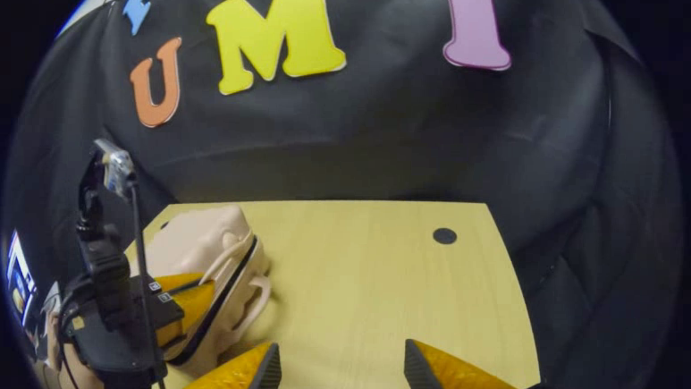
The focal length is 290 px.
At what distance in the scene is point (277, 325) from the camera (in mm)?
457

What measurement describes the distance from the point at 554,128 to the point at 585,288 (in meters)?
0.572

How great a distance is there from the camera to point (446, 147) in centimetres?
68.1

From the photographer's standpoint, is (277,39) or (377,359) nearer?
(377,359)

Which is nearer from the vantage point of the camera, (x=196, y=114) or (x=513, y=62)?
(x=513, y=62)

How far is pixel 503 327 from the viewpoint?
0.385m

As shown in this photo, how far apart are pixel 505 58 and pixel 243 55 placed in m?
0.612

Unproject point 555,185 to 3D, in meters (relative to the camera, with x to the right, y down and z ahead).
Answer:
(0.577, -0.063, 0.668)

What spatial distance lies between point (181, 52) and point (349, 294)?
0.831 metres

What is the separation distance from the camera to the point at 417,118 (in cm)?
65.5

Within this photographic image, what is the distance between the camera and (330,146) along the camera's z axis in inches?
28.81

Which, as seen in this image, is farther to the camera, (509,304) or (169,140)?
(169,140)

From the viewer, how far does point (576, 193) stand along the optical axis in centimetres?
66.4

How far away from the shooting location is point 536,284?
85.7 centimetres

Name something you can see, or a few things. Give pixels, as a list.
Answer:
- suitcase [197,243]

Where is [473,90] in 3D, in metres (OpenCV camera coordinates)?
(0.287, -0.284, 0.596)

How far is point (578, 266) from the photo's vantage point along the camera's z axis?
71.3 cm

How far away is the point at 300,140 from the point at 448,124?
0.362 metres
